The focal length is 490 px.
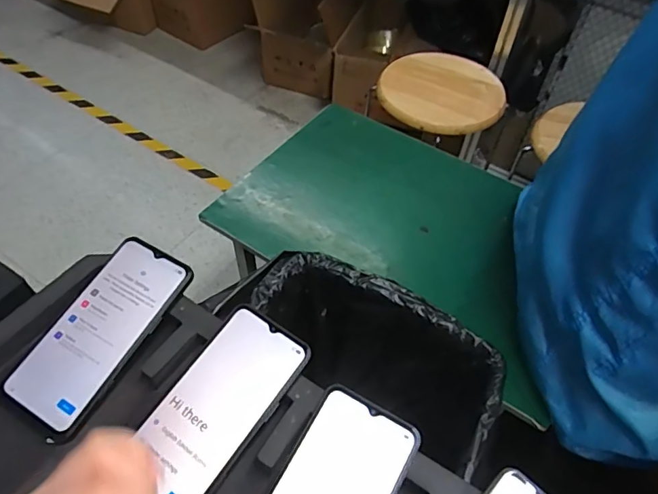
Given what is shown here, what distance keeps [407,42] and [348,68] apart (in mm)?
211

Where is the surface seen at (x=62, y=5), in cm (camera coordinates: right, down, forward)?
(-112.4, -101.8, 205.5)

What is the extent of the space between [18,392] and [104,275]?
109mm

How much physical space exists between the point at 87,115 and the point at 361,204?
52.95 inches

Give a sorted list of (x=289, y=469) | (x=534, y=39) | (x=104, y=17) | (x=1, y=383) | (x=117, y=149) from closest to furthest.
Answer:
1. (x=289, y=469)
2. (x=1, y=383)
3. (x=534, y=39)
4. (x=117, y=149)
5. (x=104, y=17)

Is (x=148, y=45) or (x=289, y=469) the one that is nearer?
(x=289, y=469)

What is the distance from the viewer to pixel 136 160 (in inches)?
64.14

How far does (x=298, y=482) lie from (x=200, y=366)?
11.3cm

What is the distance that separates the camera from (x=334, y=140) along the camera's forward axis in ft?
3.108

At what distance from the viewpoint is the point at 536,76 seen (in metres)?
1.281

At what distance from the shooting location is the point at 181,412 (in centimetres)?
36.1

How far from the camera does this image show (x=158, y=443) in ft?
1.154

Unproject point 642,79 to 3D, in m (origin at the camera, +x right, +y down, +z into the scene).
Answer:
(0.270, -0.145, 0.429)

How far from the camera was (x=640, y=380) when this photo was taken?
49.8 centimetres

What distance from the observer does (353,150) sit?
94.3 cm

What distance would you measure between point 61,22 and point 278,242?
1885 mm

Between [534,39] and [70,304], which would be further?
[534,39]

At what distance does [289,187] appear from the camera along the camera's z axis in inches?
34.14

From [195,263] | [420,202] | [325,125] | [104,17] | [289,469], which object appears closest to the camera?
[289,469]

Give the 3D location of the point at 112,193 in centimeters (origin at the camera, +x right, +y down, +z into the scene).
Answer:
(-68.3, -16.8, 153.0)

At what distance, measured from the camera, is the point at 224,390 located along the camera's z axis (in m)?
0.369

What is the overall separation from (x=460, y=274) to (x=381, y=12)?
1.310 metres

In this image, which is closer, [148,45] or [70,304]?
[70,304]
